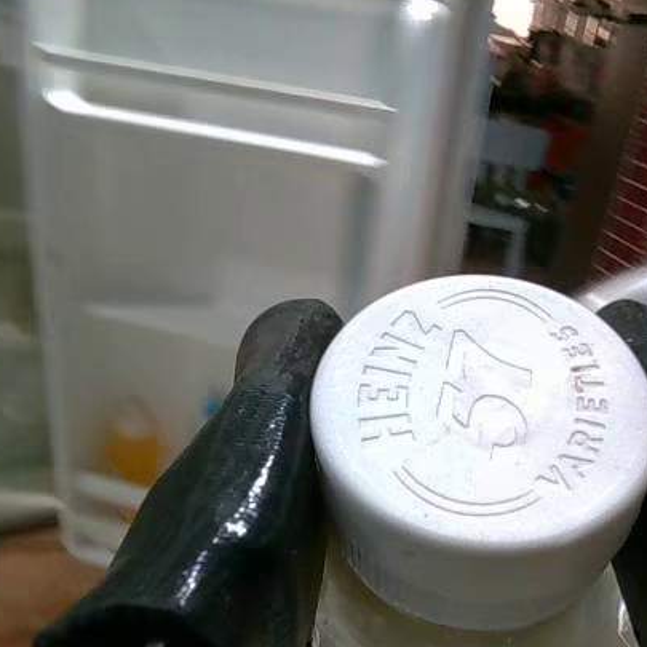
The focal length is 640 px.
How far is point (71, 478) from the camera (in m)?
0.718
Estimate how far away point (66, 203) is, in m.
0.612
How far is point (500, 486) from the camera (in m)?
0.062
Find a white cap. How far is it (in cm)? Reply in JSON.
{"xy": [488, 430], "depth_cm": 6.7}
